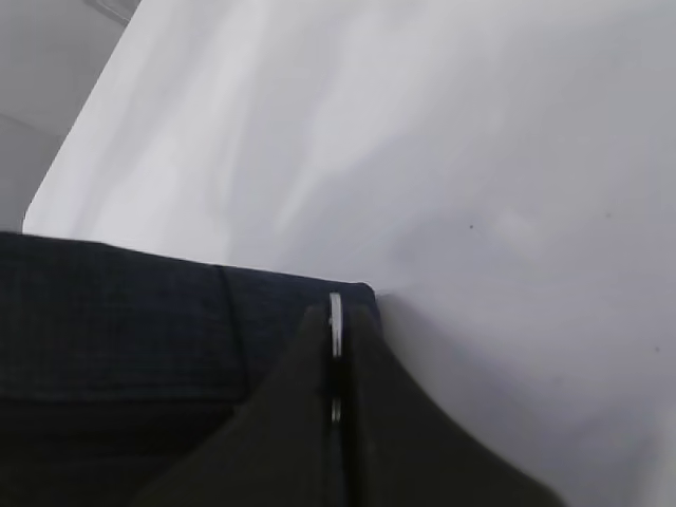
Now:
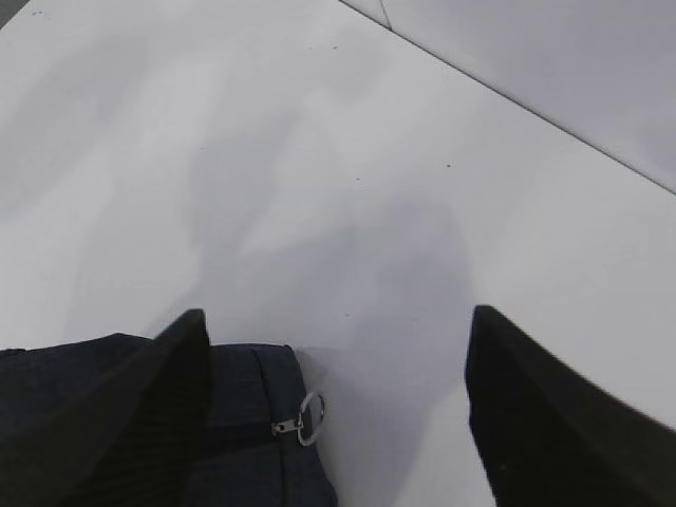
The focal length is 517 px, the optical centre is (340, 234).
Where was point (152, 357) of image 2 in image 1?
on the gripper
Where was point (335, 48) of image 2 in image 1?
out of view
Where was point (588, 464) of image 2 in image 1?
on the gripper
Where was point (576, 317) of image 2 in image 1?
out of view
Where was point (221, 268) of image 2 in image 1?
[271, 158]
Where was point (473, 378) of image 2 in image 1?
on the gripper
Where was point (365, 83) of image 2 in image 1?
out of view
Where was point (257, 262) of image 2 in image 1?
[312, 135]
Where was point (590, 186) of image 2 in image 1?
out of view
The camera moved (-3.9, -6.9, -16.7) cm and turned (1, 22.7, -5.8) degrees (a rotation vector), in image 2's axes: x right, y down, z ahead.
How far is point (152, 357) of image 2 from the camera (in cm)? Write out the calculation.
Same point in image 1: it moves with the camera, so can't triangulate
Estimated depth ≈ 9.3 cm
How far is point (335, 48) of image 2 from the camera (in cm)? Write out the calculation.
Same point in image 1: out of view, so can't triangulate
Estimated depth ≈ 44.1 cm
